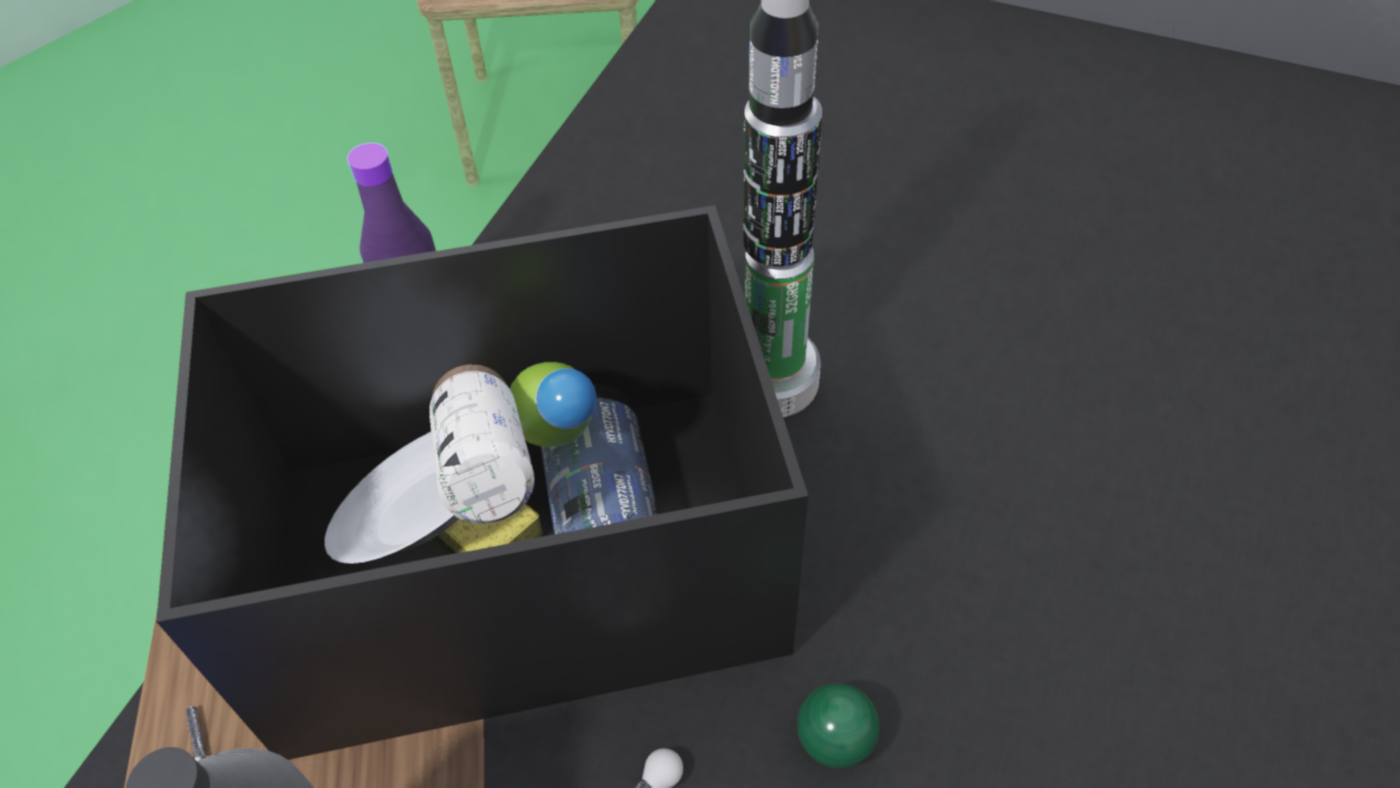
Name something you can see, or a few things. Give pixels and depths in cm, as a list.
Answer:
- plate (391, 508): 89.9 cm
- bolt (195, 733): 82.4 cm

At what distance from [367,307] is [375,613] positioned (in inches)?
9.96

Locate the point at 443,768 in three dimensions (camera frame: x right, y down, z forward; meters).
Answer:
(-0.182, 0.266, 0.813)

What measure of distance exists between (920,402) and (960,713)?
284mm

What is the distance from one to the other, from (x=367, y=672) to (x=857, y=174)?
71.3 centimetres

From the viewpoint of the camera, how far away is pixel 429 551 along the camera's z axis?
3.015 feet

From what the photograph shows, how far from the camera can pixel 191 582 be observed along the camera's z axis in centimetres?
69.2

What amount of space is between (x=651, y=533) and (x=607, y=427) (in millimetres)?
222

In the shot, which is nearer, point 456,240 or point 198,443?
point 198,443

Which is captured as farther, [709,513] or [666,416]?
[666,416]

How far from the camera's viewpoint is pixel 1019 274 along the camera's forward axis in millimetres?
1095

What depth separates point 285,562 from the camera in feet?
2.968

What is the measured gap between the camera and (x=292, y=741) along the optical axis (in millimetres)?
798

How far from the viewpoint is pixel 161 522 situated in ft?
6.772

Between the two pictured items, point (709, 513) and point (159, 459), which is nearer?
point (709, 513)

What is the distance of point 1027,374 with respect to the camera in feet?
3.348

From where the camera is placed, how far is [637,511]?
0.851 meters

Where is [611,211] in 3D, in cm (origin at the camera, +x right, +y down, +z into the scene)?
(-9.0, -18.5, 116.2)
